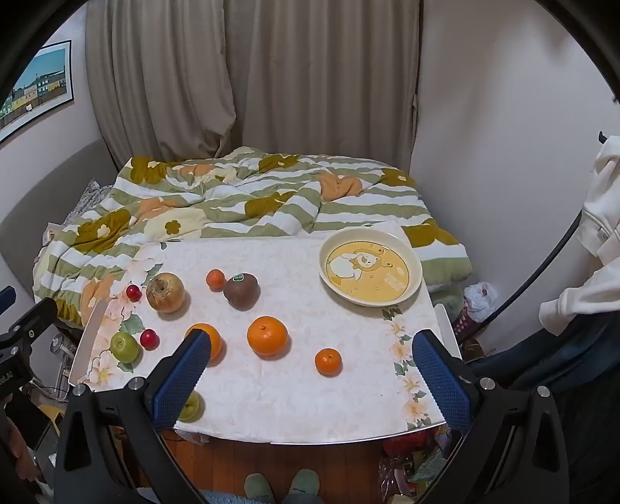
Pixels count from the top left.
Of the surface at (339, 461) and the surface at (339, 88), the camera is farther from the surface at (339, 88).
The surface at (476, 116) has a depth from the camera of twenty-five inches.
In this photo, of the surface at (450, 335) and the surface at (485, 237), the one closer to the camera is the surface at (450, 335).
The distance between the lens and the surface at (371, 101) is forty-seven inches.
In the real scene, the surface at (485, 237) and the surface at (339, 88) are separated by forty-five inches, point to point.
